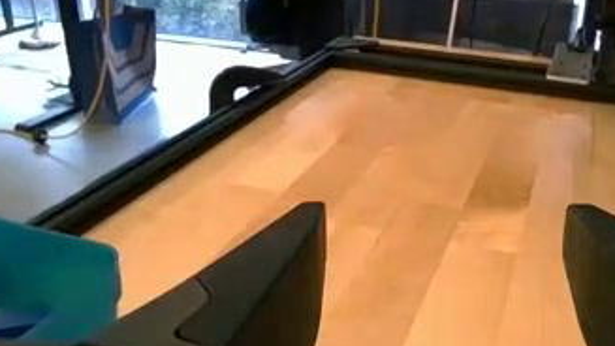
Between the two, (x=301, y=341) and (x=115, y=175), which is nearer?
(x=301, y=341)

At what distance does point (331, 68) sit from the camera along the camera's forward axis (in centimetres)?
80.2

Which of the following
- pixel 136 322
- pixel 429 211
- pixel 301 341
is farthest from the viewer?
pixel 429 211

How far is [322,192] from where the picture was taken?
1.623 feet

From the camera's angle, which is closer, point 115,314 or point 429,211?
point 115,314

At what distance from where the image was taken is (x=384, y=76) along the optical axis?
30.24 inches

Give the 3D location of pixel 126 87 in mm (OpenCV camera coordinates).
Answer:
(-871, -422, 3048)

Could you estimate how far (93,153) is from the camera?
2679 mm

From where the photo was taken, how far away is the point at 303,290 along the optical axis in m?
0.091

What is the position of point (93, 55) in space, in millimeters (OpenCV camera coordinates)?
(-995, -554, 2927)

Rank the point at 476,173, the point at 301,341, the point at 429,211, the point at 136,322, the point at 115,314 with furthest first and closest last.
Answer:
the point at 476,173, the point at 429,211, the point at 115,314, the point at 301,341, the point at 136,322

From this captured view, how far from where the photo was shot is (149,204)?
485 millimetres

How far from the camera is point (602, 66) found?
67.9 cm

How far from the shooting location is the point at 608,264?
0.084 m

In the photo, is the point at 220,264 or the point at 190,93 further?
the point at 190,93

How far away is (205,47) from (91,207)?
345.9 cm

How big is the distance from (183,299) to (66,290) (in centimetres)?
28.2

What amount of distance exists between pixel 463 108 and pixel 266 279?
0.622 metres

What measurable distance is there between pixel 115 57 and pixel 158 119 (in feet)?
1.153

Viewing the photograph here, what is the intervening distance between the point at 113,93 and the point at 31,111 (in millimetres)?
417

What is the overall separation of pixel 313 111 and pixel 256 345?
0.591 meters

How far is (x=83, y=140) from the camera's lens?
9.170 ft

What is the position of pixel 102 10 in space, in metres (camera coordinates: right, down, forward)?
(-0.914, -0.734, 2.789)
